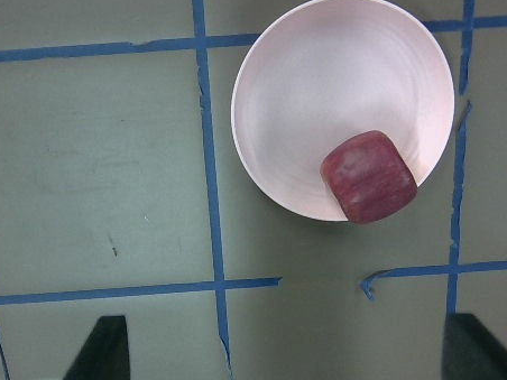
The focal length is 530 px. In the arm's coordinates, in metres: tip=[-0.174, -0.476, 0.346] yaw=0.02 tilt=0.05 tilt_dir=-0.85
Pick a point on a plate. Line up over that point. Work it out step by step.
Plate: at (328, 77)
Spot straight below the gripper: (255, 153)
Gap right in the image ≈ 0.067 m
Gap up in the image ≈ 0.066 m
Image right, in the arm's axes = (cos(yaw), sin(yaw)) = (cos(0.02), sin(0.02)) = (1.000, 0.020)
Image up, in the arm's axes = (-sin(yaw), cos(yaw)) = (-0.020, 1.000)
Move = gap right × image right + gap up × image up = 0.067 × (1.000, 0.020) + 0.066 × (-0.020, 1.000) = (0.066, 0.067) m
New position = tip + move = (-0.174, -0.476) + (0.066, 0.067) = (-0.108, -0.409) m
Length of the move = √(0.066² + 0.067²) = 0.094 m
Lined up before moving (within 0.02 m)? 0.094 ≥ 0.02, so no
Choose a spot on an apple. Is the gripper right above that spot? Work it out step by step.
Apple: at (368, 175)
Spot straight below the gripper: (255, 153)
Gap right in the image ≈ 0.091 m
Gap up in the image ≈ -0.011 m
Image right, in the arm's axes = (cos(yaw), sin(yaw)) = (cos(0.02), sin(0.02)) = (1.000, 0.020)
Image up, in the arm's axes = (-sin(yaw), cos(yaw)) = (-0.020, 1.000)
Move = gap right × image right + gap up × image up = 0.091 × (1.000, 0.020) + (-0.011) × (-0.020, 1.000) = (0.091, -0.009) m
New position = tip + move = (-0.174, -0.476) + (0.091, -0.009) = (-0.083, -0.485) m
Length of the move = √(0.091² + (-0.009)²) = 0.091 m
Lined up (within 0.02 m)? 0.091 ≥ 0.02, so no
